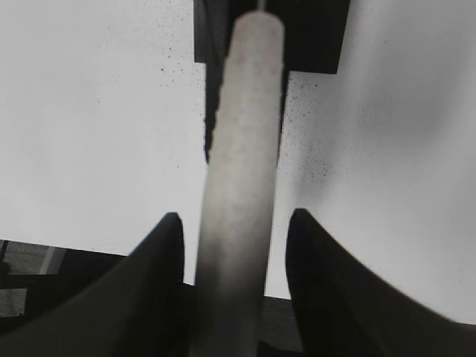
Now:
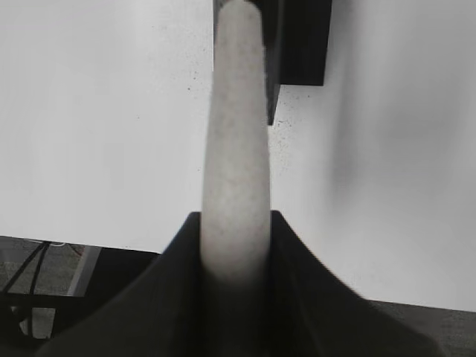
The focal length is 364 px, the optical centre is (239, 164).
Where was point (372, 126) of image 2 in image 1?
[392, 124]
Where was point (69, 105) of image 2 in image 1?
[9, 84]
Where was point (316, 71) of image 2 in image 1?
[328, 54]
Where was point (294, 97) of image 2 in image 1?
[297, 85]
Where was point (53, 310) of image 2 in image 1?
[24, 290]
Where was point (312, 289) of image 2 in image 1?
on the gripper
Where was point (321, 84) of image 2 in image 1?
[334, 72]
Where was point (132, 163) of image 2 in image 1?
[94, 157]
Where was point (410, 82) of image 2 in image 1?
[447, 73]
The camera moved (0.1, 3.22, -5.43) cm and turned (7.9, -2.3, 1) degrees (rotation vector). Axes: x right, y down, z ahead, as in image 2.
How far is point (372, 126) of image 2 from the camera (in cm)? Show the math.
In image 1: (392, 124)
Lens distortion: small
With the camera's turn undone = (392, 124) rotated by (-7.9, 2.3, -1) degrees = (408, 171)
Shift in y = 171 - 126 = 45 px
Pixels from centre = 171 - 164 = 7 px
Depth = (focal length * move down - pixels from centre * move ahead) / shift = (364 * 3.22 - 7 * (-5.43)) / 45 = (1172.08 - (-38.01)) / 45 = 1210.09 / 45 = 26.9 cm
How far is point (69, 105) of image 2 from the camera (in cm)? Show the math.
In image 1: (9, 84)
Lens distortion: small
With the camera's turn undone = (9, 84) rotated by (-7.9, 2.3, -1) degrees = (32, 140)
Shift in x = 32 - 69 = -37 px
Pixels from centre = 32 - 239 = -207 px
Depth = (focal length * move right - pixels from centre * move ahead) / shift = (364 * 0.1 - (-207) * (-5.43)) / (-37) = (36.4 - 1124.01) / (-37) = -1087.61 / (-37) = 29.4 cm
